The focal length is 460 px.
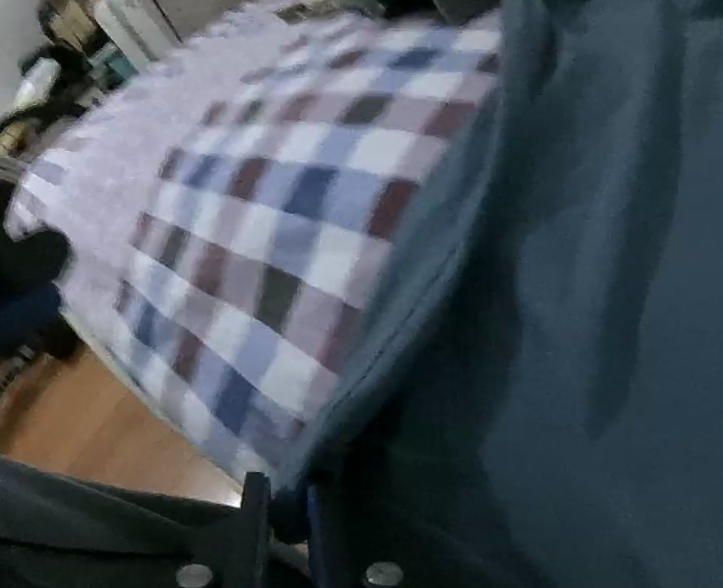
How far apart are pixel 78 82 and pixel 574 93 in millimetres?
1694

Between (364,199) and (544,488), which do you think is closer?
(544,488)

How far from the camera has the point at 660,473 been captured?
88 mm

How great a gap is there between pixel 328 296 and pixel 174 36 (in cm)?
126.1

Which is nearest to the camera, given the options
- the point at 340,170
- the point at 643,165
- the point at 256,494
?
the point at 256,494

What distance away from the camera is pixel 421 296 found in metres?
0.126

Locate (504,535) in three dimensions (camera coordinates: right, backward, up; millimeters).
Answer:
(38, -102, -59)

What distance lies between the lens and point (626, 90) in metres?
0.142

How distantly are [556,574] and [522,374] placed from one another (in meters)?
0.052

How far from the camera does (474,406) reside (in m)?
0.118

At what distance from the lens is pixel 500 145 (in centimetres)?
14.2

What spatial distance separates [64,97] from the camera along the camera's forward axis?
1264 millimetres

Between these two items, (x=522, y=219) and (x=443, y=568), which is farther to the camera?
(x=522, y=219)

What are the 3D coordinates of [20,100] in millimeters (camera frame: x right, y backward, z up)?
(-1137, -1202, 748)

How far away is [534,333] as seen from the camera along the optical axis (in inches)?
4.70

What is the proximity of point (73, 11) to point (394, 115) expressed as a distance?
68.69 inches

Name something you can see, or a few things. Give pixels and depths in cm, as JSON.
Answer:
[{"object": "blue garment", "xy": [670, 297], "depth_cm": 10.4}]

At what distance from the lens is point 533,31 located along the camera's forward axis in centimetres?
16.2
